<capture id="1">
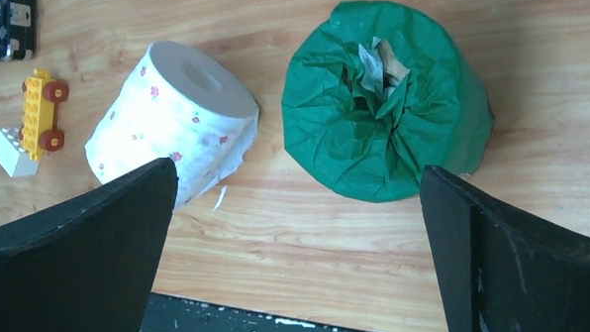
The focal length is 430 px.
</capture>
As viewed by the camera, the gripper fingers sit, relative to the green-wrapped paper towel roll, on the left.
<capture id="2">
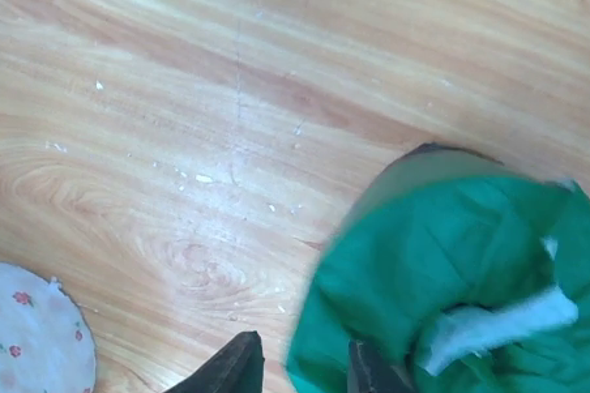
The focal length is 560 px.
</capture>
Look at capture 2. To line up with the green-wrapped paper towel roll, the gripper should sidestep right.
